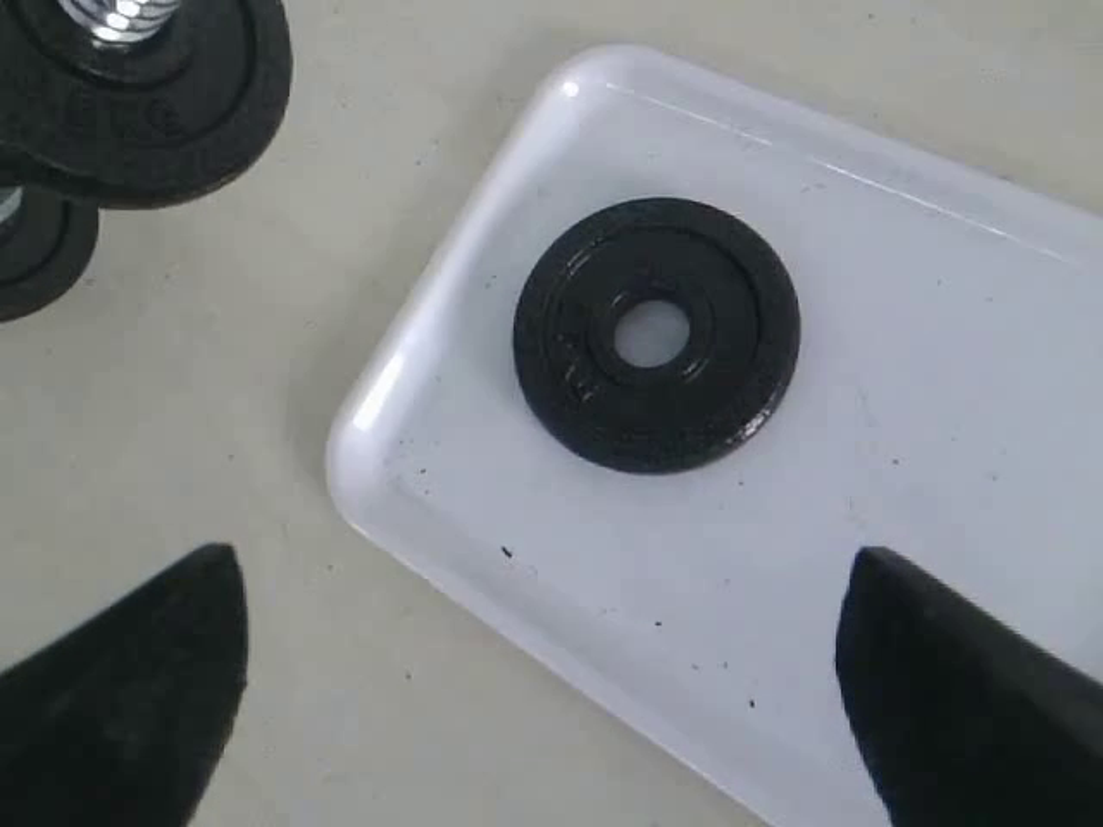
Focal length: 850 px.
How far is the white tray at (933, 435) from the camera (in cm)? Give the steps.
True size ≈ 20.0 cm
Edges: (613, 713), (957, 166)
Size in pixels = √((957 - 613)² + (713 - 166)²) = 646 px
Depth = focal length × true size / size in pixels = 850 × 20.0 / 646 = 26.3 cm
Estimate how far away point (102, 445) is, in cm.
33.6
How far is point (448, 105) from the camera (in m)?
0.336
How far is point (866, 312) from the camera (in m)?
0.270
